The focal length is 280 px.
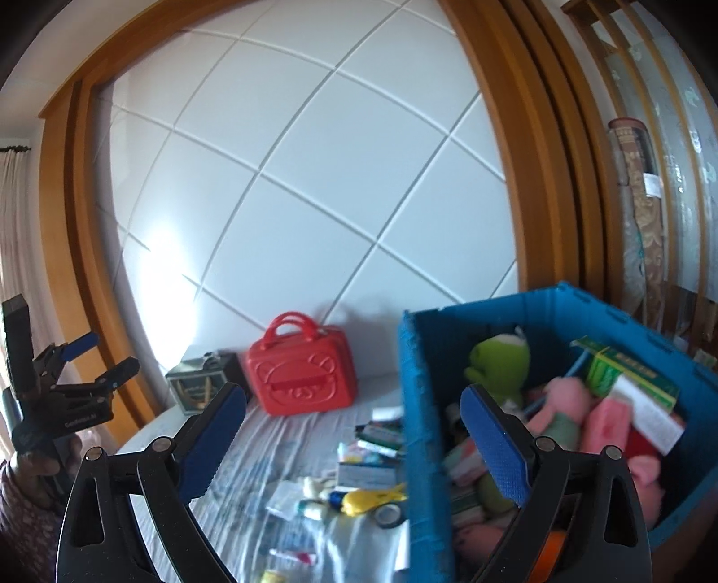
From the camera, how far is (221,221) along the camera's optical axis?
0.774m

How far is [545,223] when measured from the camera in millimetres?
657

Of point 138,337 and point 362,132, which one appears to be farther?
point 138,337

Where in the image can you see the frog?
[498,363]

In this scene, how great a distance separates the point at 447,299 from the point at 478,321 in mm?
291

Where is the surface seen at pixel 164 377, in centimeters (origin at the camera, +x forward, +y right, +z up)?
(94.1, -80.2, -30.3)

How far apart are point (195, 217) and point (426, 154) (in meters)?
0.752

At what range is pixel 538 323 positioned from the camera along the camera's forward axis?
1.775 feet

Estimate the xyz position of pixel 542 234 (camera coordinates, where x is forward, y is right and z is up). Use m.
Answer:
(0.668, 0.561, 0.213)

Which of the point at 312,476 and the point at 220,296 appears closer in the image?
the point at 312,476

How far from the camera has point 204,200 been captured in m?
0.753

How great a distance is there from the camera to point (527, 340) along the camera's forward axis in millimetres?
550

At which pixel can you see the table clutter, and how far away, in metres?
(359, 470), 0.493 metres

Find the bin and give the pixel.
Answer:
(422, 403)

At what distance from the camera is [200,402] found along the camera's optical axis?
825 millimetres

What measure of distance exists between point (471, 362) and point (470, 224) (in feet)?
1.475

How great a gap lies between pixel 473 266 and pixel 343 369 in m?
0.500

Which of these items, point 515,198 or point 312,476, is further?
point 515,198

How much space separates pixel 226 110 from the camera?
665mm

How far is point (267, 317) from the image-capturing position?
86.3 cm
